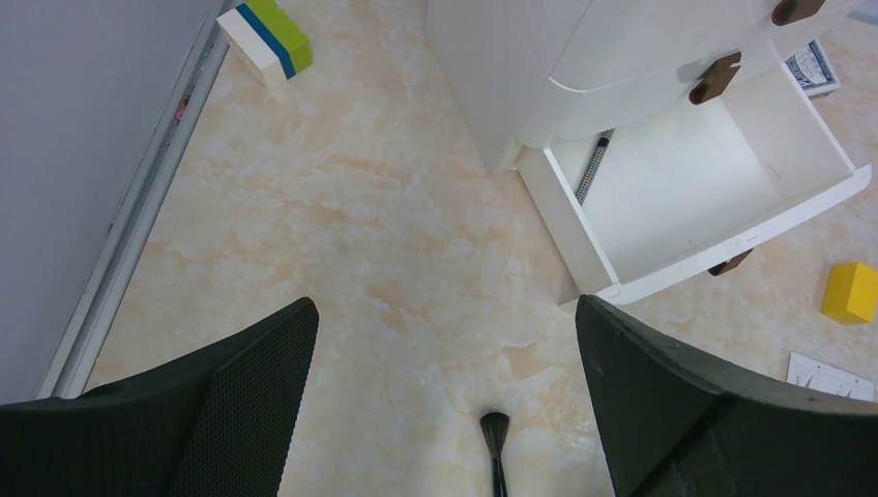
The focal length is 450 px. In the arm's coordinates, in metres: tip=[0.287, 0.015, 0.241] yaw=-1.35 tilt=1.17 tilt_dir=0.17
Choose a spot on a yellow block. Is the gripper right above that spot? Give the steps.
Yellow block: at (851, 290)
Where the gripper would land: (414, 353)
Gap right in the image ~ 0.386 m
Gap up in the image ~ 0.054 m
Image right, in the arm's axes = (cos(yaw), sin(yaw)) = (cos(-1.35), sin(-1.35)) = (0.219, -0.976)
Image up, in the arm's axes = (-sin(yaw), cos(yaw)) = (0.976, 0.219)
Move = gap right * image right + gap up * image up = 0.386 * (0.219, -0.976) + 0.054 * (0.976, 0.219) = (0.137, -0.365) m
Target = tip + move = (0.287, 0.015) + (0.137, -0.365) = (0.424, -0.350) m
Distance to move = sqrt(0.137**2 + (-0.365)**2) = 0.390 m
Lined up (within 0.02 m)? 0.390 >= 0.02, so no
